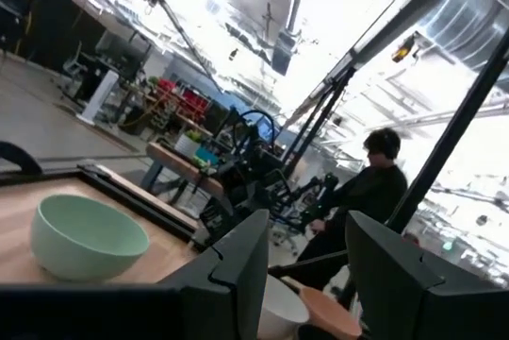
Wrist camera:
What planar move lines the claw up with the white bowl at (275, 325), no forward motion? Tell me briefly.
That's 2.6cm left and 34.5cm down.

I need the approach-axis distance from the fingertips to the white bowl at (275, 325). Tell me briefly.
28.2cm ahead.

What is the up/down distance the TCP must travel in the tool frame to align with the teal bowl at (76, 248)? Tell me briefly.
Move 14.8cm down.

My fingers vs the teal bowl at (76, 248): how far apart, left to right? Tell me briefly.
Roughly 25.3cm left for the teal bowl at (76, 248).

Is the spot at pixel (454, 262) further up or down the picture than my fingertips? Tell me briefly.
In the picture, the spot at pixel (454, 262) appears further down.

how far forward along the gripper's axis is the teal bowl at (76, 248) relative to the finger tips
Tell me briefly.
20.3cm ahead.

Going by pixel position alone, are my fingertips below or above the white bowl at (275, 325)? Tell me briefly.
The fingertips appear above the white bowl at (275, 325) in the shot.

